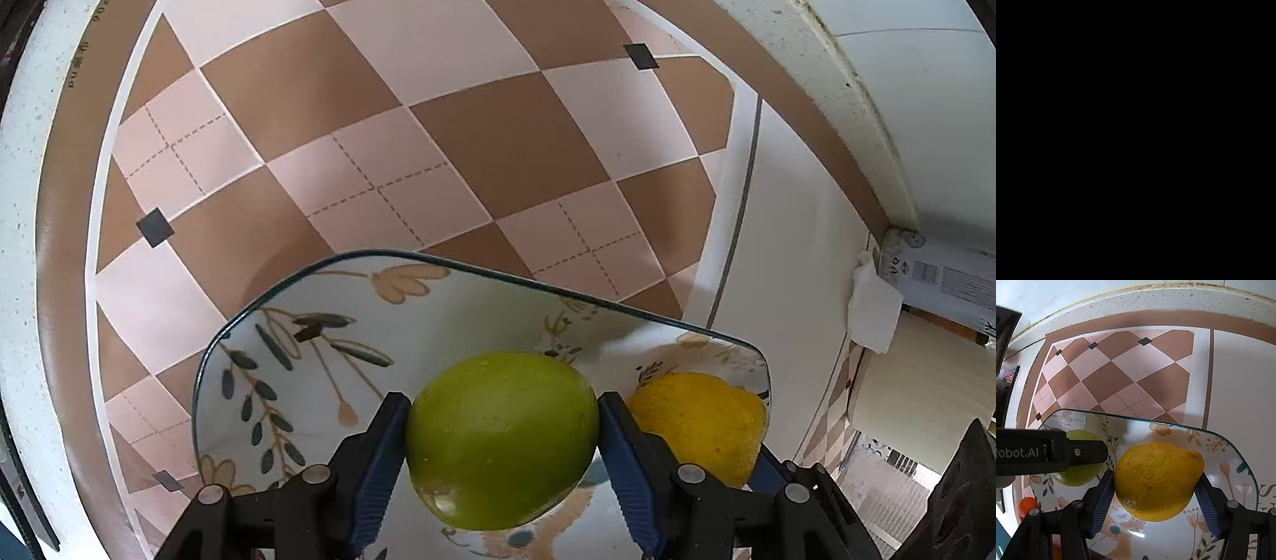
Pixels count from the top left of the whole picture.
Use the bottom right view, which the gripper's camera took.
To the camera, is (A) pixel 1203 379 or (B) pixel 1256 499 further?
(A) pixel 1203 379

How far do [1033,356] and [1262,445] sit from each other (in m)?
0.44

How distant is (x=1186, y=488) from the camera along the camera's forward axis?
0.08 m

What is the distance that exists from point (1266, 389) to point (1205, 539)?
173 millimetres

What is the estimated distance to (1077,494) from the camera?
17.1 centimetres

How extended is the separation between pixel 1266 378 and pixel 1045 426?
276 mm

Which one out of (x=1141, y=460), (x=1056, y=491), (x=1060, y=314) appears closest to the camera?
(x=1141, y=460)

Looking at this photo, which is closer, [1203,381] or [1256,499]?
[1256,499]

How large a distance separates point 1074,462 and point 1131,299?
0.22 metres

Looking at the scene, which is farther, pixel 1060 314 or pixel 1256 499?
pixel 1060 314

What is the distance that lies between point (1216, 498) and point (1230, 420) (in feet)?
0.31

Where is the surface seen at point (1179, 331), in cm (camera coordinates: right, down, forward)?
(5.2, -11.5, 17.1)

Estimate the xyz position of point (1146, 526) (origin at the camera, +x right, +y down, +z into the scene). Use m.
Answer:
(0.008, 0.110, 0.136)

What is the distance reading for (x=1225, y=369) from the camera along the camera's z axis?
145mm

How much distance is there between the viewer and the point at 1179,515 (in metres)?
0.13

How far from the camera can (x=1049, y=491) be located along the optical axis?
0.599 ft

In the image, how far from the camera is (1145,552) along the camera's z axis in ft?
0.41

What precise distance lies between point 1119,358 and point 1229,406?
0.470 ft

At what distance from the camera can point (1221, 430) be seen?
137 mm

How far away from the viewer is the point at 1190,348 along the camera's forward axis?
0.534 ft

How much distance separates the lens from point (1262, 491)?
0.355 feet

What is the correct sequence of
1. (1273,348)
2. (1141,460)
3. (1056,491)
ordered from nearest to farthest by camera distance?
(1141,460) < (1273,348) < (1056,491)

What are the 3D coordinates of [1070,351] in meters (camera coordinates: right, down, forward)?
(-0.115, -0.118, 0.232)
